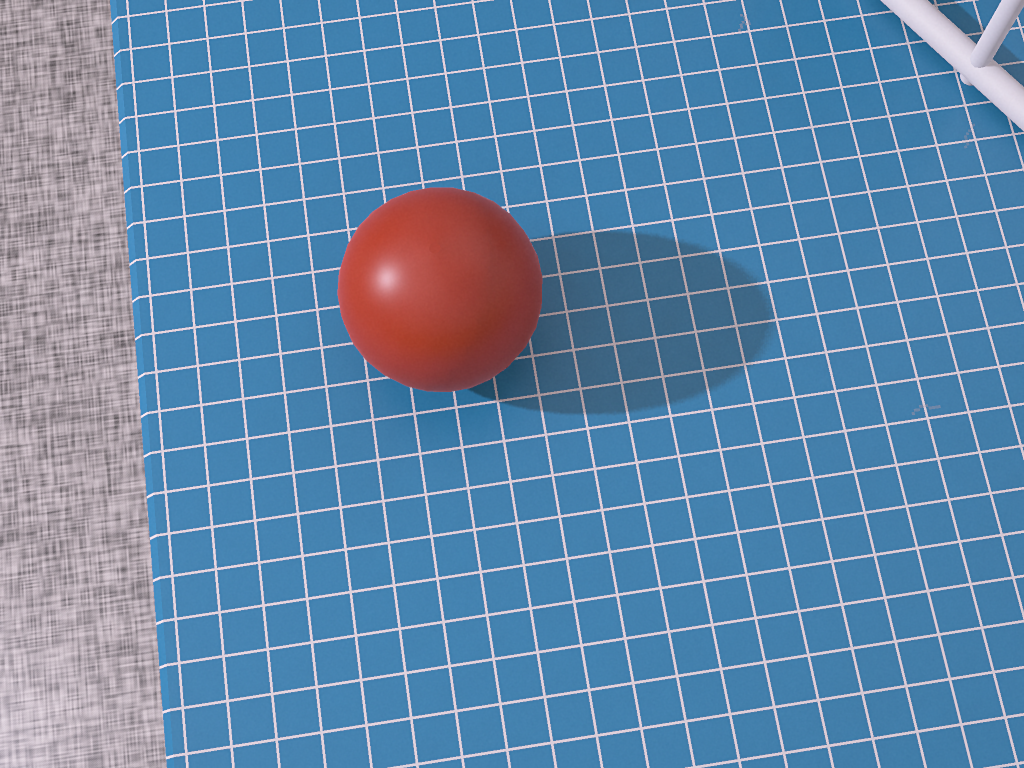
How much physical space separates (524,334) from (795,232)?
0.248 feet

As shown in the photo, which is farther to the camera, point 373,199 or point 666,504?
point 373,199

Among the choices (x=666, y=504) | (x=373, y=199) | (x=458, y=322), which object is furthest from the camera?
(x=373, y=199)

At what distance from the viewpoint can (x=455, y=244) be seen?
0.898 ft

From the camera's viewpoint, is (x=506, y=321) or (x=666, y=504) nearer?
(x=506, y=321)

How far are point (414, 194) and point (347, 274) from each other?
2.1 cm

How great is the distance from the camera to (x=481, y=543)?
11.74 inches

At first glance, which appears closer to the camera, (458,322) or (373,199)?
(458,322)

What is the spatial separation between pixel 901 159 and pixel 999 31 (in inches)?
1.37

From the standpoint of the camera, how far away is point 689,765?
284 millimetres

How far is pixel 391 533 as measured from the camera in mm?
299

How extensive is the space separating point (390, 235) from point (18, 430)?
1010 mm

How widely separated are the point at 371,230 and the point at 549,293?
0.171ft

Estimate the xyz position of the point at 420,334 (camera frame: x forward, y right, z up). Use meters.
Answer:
(0.275, -0.018, 0.010)

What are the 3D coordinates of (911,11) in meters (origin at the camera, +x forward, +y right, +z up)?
(0.330, 0.094, 0.088)

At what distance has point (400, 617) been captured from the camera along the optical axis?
0.293 m

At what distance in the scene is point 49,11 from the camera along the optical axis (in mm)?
1332

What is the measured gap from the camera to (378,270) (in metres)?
0.276

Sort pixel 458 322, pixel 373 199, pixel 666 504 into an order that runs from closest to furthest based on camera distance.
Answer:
1. pixel 458 322
2. pixel 666 504
3. pixel 373 199

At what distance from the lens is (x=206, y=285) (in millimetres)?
317

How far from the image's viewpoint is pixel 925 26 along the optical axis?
329 mm

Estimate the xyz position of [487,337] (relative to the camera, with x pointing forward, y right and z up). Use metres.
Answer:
(0.278, -0.005, 0.009)

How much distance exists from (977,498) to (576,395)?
0.292ft
